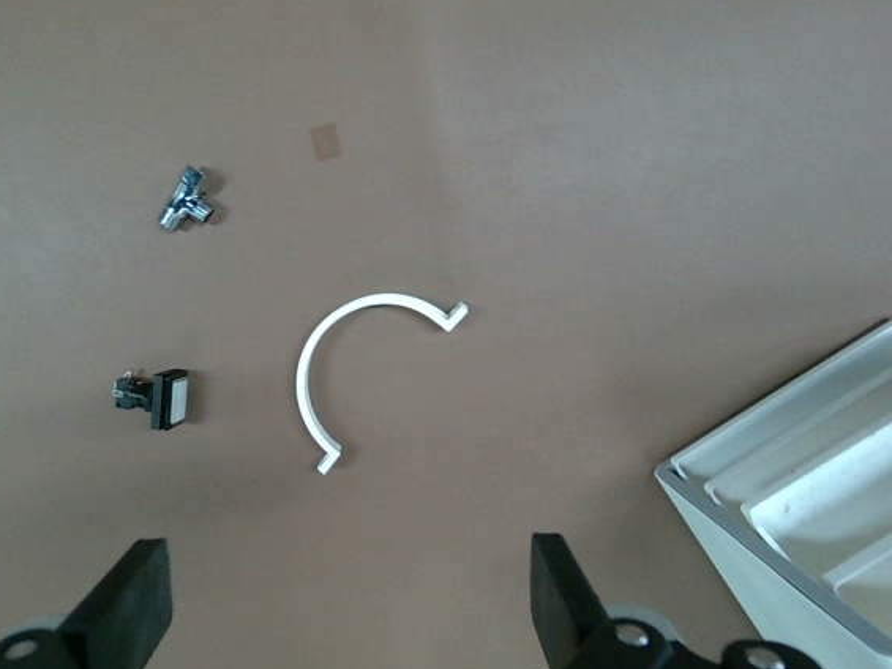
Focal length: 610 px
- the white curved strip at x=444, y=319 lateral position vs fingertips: 56mm to the right
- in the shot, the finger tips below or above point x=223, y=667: above
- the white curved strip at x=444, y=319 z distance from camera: 542mm
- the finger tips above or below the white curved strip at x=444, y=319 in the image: below
